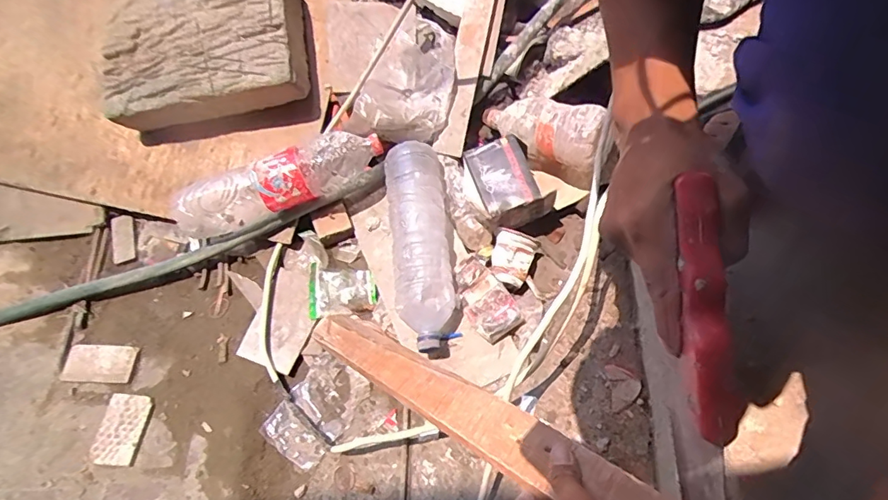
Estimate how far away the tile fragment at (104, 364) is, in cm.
76.0
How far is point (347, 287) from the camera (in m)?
0.781
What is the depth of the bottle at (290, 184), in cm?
77.3
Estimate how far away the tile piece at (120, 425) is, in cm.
70.7
